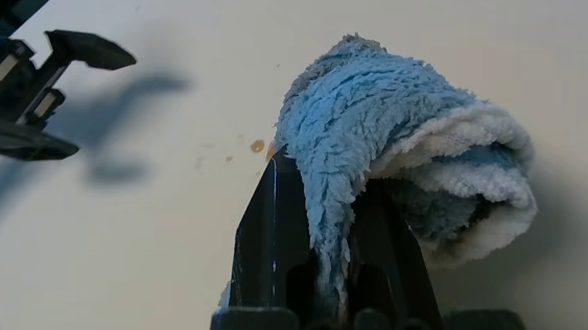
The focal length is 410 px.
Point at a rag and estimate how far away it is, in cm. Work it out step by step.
Position in the image: (370, 114)
Edges: (304, 184), (521, 127)
Size in pixels = sqrt((521 - 304)^2 + (184 - 127)^2) = 224 px
True size: about 5.5 cm
Distance = focal length * true size / size in pixels = 410 * 5.5 / 224 = 10.1 cm
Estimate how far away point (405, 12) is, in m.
0.260
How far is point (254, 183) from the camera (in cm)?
24.3
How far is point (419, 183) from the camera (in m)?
0.107
